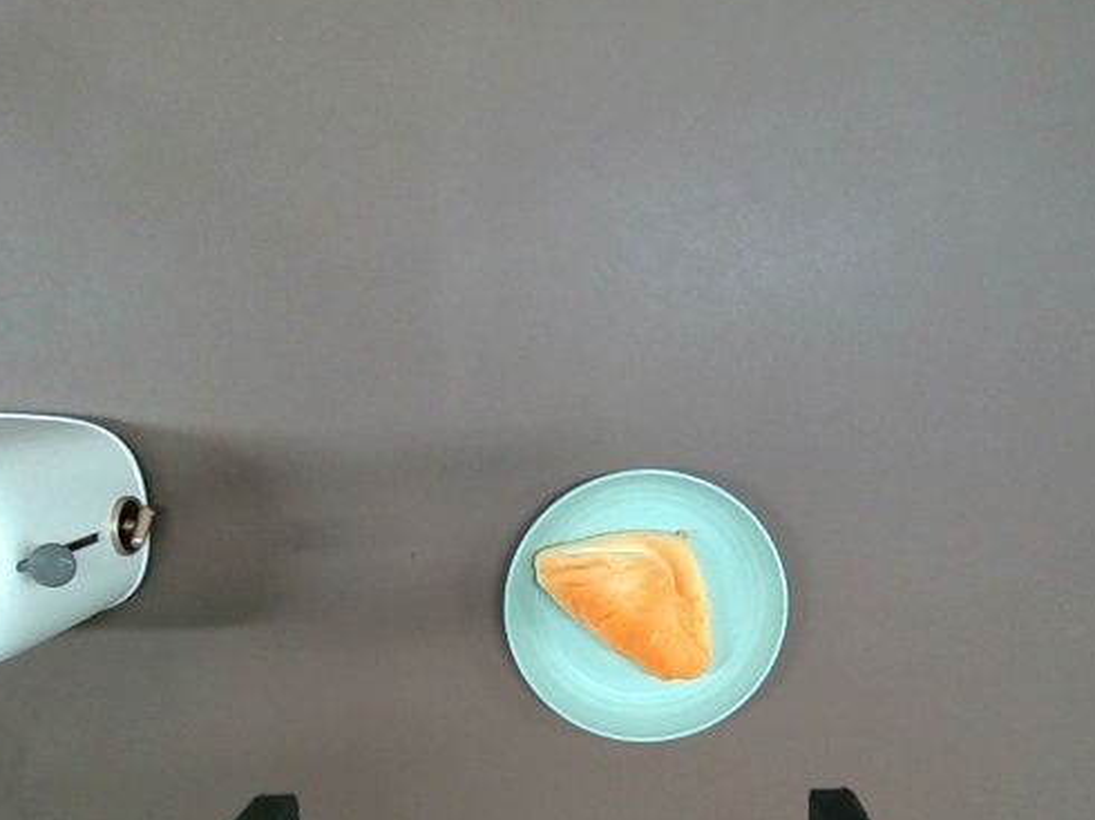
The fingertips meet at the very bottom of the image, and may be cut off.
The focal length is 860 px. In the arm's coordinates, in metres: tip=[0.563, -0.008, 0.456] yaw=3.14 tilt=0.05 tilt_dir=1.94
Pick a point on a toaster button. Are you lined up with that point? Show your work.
Toaster button: at (50, 566)
Going straight down, the gripper lands at: (595, 452)
Gap right in the picture ≈ -0.293 m
Gap up in the picture ≈ -0.033 m
Picture right, in the arm's axes = (cos(yaw), sin(yaw)) = (cos(3.14), sin(3.14)) = (-1.000, 0.002)
Picture up, in the arm's axes = (-sin(yaw), cos(yaw)) = (-0.002, -1.000)
Move = gap right * picture right + gap up * picture up = -0.293 * (-1.000, 0.002) + (-0.033) * (-0.002, -1.000) = (0.293, 0.032) m
New position = tip + move = (0.563, -0.008) + (0.293, 0.032) = (0.856, 0.024) m
Length of the move = sqrt(0.293^2 + 0.032^2) = 0.295 m
Lined up (within 0.02 m)? 0.295 >= 0.02, so no
